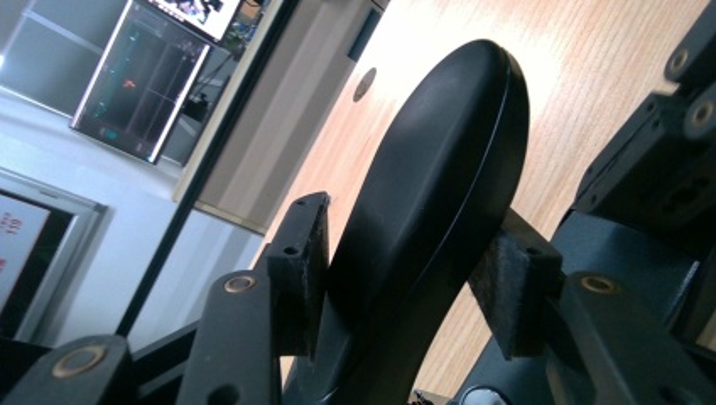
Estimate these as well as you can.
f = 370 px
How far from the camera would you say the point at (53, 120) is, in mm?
approximately 1589 mm

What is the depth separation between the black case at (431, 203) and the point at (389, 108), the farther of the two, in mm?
approximately 300 mm

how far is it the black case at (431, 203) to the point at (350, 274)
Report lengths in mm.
approximately 26 mm

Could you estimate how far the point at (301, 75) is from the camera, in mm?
approximately 1497 mm

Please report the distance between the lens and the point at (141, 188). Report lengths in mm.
approximately 1333 mm

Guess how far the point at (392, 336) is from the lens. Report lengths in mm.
approximately 75 mm

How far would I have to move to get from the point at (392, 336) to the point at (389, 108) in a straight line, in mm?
approximately 321 mm

